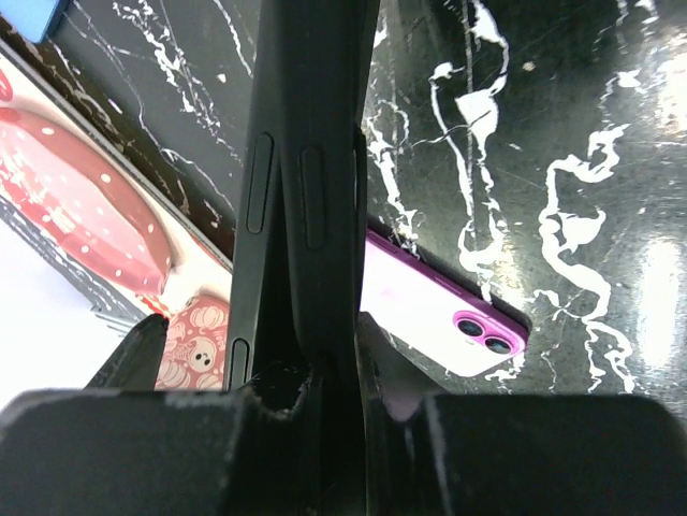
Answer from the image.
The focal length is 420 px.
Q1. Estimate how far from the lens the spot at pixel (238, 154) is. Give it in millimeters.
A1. 232 mm

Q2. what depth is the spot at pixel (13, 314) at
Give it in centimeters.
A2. 63.4 cm

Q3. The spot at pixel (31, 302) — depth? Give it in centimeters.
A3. 65.2 cm

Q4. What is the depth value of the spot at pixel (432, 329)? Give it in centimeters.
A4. 25.1 cm

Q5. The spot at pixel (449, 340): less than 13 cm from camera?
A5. No

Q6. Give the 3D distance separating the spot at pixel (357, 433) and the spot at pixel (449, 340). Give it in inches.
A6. 6.8 in

